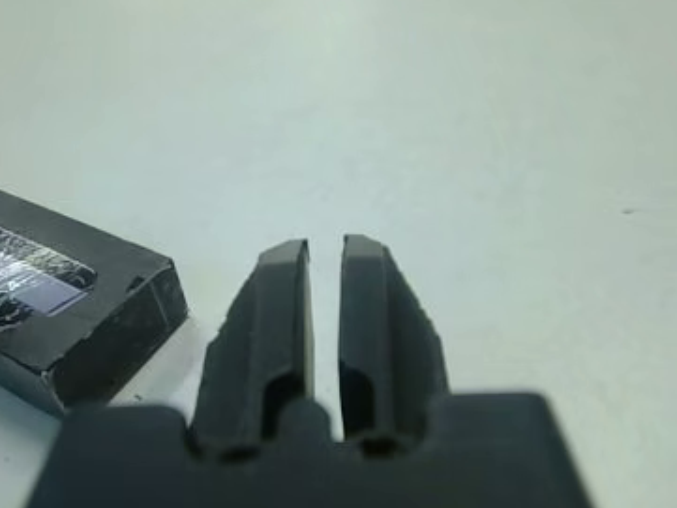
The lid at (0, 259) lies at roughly 7.5 inches from the camera.
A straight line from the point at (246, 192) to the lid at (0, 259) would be 4.0 inches long.
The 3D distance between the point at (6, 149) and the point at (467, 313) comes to 10.3 inches.
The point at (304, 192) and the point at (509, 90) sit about 5.1 inches from each other.
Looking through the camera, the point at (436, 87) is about 12.0 inches away.
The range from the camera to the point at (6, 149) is 11.7 inches.
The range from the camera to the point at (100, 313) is 6.7 inches.
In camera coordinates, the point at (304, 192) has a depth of 9.7 inches.
